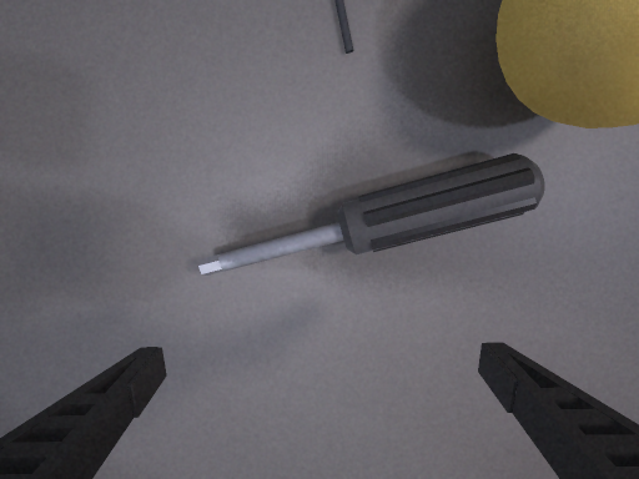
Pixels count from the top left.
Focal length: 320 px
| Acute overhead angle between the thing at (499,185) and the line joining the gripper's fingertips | 15 deg |
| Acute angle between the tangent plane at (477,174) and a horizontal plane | 52 deg |
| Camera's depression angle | 76 deg |
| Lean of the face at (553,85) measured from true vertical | 14 deg |
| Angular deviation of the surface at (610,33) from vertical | 40 deg |
